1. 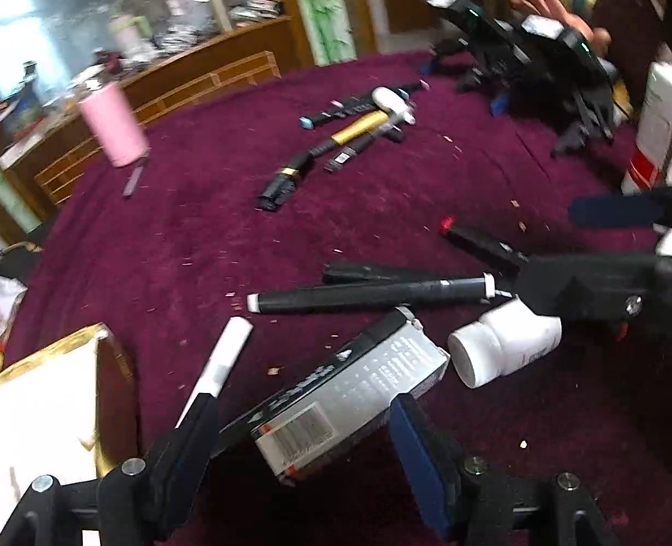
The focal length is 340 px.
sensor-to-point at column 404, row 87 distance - 16 inches.
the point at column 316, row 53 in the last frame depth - 45 inches.
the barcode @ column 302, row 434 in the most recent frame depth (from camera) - 5 inches.
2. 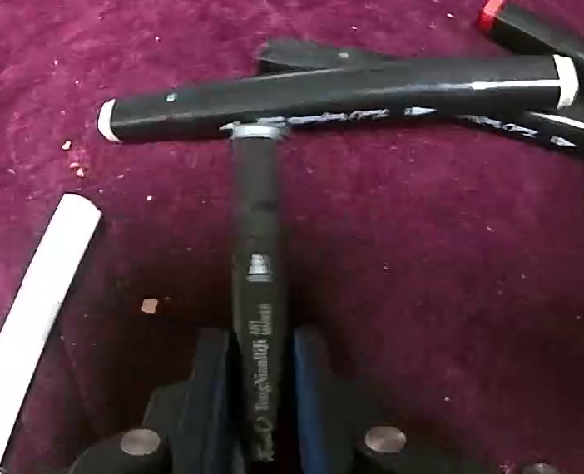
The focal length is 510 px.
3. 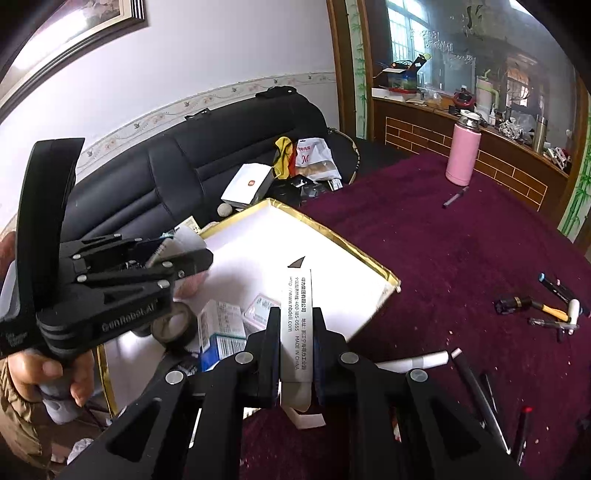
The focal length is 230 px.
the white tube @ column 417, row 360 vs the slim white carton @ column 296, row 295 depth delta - 3 inches.
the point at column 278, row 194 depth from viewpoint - 43 inches.
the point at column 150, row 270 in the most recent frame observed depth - 5 inches.
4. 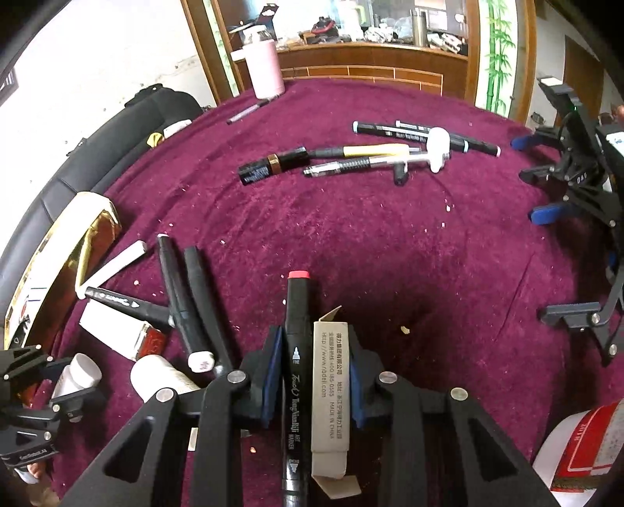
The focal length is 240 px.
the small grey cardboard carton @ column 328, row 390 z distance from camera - 3 inches.
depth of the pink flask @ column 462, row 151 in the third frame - 14 inches.
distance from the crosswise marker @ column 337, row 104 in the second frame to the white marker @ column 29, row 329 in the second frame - 4 inches.
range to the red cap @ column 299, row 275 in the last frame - 5 inches.
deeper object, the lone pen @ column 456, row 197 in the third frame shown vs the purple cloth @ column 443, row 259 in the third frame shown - The lone pen.
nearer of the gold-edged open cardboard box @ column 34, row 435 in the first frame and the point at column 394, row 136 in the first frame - The gold-edged open cardboard box @ column 34, row 435 in the first frame.
